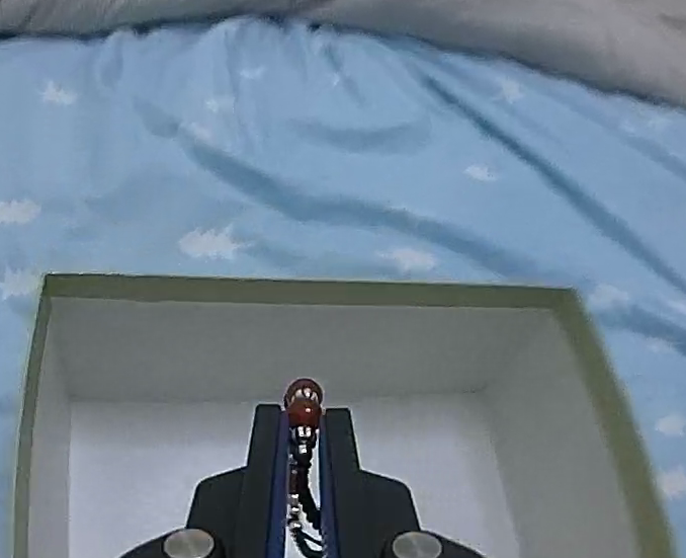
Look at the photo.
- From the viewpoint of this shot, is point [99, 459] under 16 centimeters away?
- No
